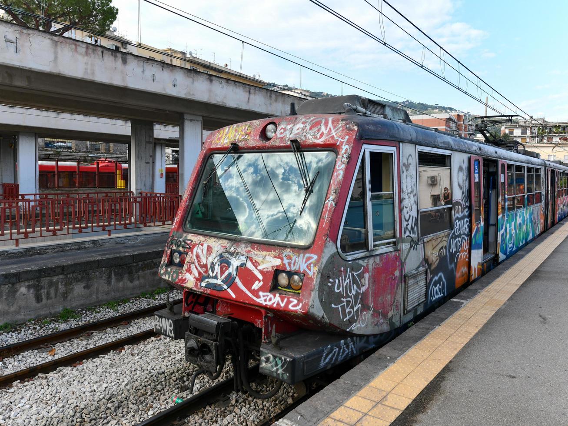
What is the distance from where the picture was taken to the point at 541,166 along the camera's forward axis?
1232 centimetres

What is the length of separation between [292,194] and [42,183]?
109ft

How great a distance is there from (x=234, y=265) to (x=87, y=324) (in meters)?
4.23

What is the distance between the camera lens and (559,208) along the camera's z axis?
1671 cm

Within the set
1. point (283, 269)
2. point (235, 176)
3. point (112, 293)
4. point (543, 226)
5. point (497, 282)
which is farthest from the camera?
point (543, 226)

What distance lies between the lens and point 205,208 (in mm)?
5031

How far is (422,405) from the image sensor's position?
3.50 metres

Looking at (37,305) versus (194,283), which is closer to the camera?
(194,283)

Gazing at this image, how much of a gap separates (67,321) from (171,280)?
395 cm

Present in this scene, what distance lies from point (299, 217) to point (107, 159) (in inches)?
1604

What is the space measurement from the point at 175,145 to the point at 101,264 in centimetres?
2626

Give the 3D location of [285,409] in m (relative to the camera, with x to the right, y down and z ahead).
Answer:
(0.02, 1.94, 4.39)

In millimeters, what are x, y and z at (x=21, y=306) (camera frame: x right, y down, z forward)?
(-4249, 1507, 7285)

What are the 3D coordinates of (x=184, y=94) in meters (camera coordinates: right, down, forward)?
(-3.02, -3.57, 13.55)

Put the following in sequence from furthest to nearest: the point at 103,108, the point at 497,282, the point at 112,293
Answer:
1. the point at 103,108
2. the point at 112,293
3. the point at 497,282

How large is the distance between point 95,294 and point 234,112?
1015cm

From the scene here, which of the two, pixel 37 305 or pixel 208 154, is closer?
pixel 208 154

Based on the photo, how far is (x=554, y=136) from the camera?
7015 cm

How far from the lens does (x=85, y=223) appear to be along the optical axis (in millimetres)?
10534

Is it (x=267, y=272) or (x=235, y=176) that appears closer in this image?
(x=267, y=272)

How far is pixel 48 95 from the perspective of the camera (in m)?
14.3

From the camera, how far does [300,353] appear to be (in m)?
3.73

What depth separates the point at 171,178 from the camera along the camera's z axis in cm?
3710
